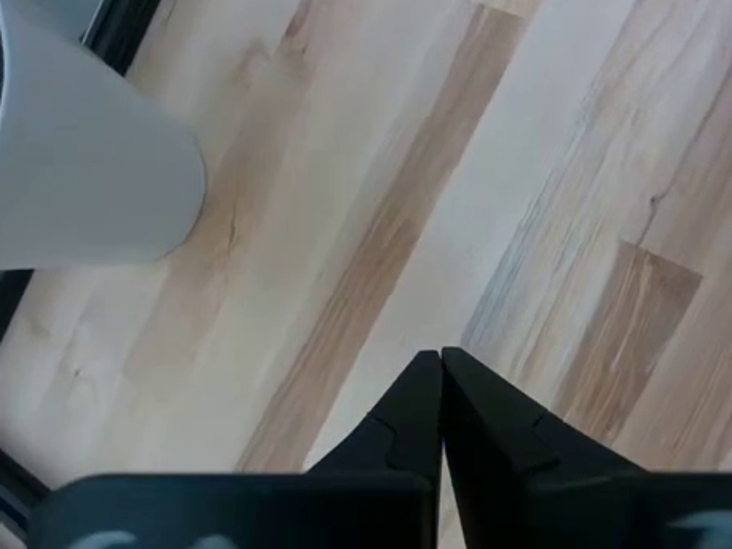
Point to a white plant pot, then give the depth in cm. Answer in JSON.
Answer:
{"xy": [64, 190], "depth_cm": 21.2}

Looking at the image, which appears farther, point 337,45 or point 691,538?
point 337,45

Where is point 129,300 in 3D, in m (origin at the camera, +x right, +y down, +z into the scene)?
(-0.146, 0.016, 0.325)

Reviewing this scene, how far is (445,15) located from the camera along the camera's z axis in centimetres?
27.9

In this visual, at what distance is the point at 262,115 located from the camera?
307 millimetres

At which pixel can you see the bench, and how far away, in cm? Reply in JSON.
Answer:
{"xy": [544, 197], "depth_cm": 25.6}

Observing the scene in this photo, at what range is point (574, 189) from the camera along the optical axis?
252 mm

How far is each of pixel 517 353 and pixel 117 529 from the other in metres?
0.24

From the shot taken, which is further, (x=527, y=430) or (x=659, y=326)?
(x=659, y=326)

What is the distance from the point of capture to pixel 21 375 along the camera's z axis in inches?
13.60

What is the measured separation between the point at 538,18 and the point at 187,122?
21.1cm

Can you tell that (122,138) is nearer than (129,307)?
Yes

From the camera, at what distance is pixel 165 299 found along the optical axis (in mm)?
317

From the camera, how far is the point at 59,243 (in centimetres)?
23.3

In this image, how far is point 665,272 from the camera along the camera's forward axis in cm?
23.7

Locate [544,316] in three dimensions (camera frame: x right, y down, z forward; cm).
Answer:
(8.8, 2.1, 25.1)

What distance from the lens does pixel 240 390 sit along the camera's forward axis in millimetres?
298

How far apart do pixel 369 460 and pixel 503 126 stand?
0.779 ft

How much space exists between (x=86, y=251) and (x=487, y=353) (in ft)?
0.67
